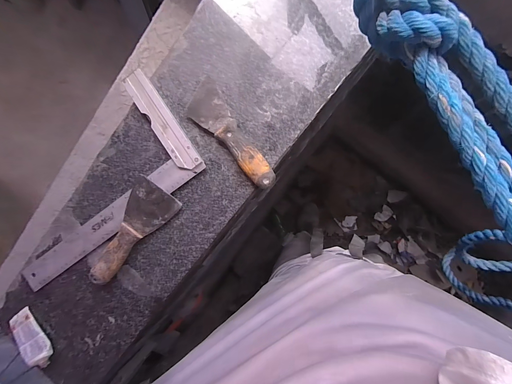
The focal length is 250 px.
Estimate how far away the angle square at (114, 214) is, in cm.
36.9
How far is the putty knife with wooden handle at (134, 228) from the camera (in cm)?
37.4
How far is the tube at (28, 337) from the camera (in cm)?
40.4
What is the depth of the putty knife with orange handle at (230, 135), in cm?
34.9
